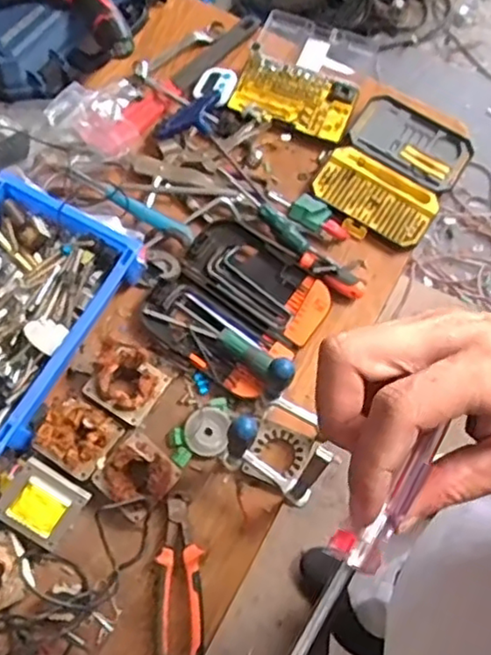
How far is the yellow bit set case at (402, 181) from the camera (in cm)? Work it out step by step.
Edges: (429, 117), (363, 225)
Real span: about 19.7 cm
Apparent span = sqrt((429 - 363)^2 + (225 - 117)^2) = 127 px
Focal length: about 630 px
Depth = focal length * real span / apparent span = 630 * 19.7 / 127 = 97.7 cm
